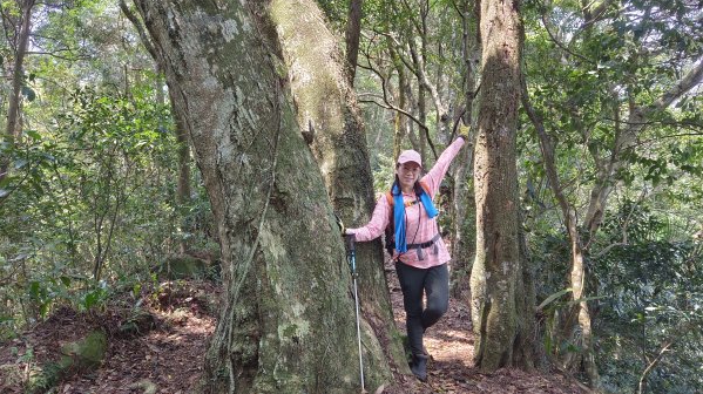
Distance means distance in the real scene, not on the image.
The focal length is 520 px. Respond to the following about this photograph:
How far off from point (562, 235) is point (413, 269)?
5.26 meters

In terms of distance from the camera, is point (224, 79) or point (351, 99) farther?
point (351, 99)

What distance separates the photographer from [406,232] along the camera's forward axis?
4606mm

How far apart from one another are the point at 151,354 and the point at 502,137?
13.8 feet

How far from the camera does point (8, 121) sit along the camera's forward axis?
33.8 feet

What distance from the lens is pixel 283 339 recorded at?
303cm

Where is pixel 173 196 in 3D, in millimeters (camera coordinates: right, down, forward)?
(-2798, -9, 8177)

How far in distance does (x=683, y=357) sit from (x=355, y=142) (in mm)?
7614

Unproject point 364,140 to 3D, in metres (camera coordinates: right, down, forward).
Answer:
(0.12, -0.51, 4.70)

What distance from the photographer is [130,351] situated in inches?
217

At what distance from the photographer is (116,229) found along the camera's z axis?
6556mm

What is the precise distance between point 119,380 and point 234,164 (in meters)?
2.99

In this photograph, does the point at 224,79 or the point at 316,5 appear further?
the point at 316,5

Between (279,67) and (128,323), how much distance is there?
358cm

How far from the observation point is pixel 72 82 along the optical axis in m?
16.6

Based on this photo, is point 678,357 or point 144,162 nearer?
point 144,162

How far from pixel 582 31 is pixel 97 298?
9.64 metres

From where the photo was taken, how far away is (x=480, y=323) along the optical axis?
15.8 ft

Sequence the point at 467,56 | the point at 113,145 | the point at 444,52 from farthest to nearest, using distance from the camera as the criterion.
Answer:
the point at 444,52 > the point at 467,56 > the point at 113,145

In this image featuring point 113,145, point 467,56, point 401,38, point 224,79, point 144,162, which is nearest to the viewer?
point 224,79

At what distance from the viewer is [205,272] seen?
25.6ft

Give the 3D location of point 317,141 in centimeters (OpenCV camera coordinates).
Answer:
(-30, -49, 454)

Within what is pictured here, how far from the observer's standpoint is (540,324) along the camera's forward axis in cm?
541
